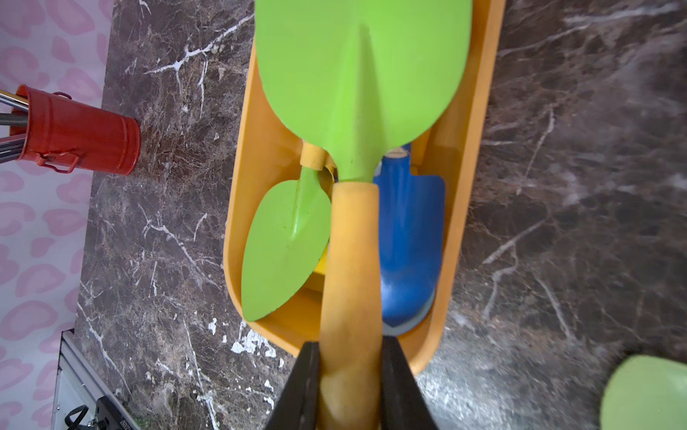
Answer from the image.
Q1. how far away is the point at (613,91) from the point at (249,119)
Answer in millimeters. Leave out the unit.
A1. 233

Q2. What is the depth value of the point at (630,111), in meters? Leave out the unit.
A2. 0.141

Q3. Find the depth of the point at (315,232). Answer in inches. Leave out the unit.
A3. 7.0

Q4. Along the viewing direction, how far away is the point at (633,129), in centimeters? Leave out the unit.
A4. 14.0

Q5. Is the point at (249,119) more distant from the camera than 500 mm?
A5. no

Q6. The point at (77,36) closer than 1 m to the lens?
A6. yes

